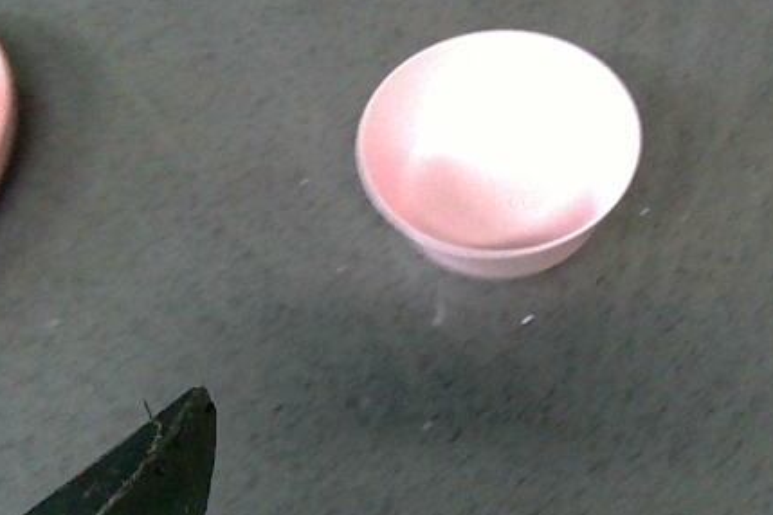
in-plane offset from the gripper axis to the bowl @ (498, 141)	Right by 0.013 metres, down by 0.058 metres.
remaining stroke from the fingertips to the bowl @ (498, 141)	0.247 metres.
